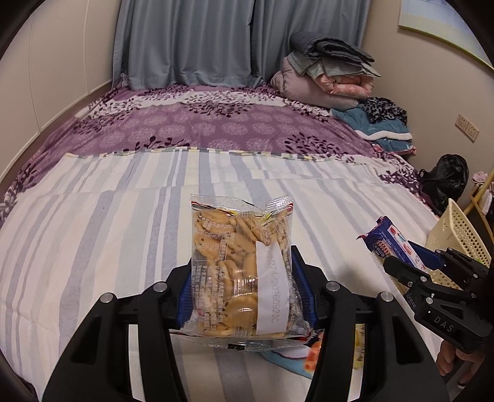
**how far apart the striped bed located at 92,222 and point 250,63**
roughly 125.9 cm

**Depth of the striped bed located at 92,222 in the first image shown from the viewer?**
roughly 22.7 cm

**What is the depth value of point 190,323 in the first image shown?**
roughly 7.3 cm

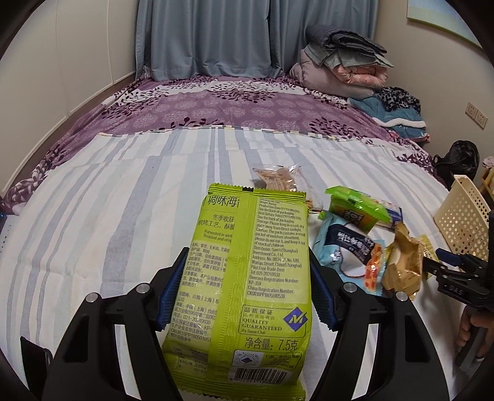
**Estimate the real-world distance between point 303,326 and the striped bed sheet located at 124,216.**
roughly 24.2 cm

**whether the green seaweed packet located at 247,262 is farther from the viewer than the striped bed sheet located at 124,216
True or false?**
false

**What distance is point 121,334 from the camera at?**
roughly 11.5 cm

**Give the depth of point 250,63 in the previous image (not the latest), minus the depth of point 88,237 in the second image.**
82.5 cm

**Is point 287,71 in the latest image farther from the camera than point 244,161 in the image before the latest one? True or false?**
true

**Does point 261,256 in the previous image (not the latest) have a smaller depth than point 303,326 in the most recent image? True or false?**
false

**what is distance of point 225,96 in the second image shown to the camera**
roughly 78.3 cm

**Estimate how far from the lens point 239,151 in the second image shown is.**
roughly 36.4 cm

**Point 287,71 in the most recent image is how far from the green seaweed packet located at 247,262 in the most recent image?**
roughly 155.7 cm

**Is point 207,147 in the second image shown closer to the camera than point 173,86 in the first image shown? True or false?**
true

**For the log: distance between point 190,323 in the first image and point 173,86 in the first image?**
roughly 132.3 cm

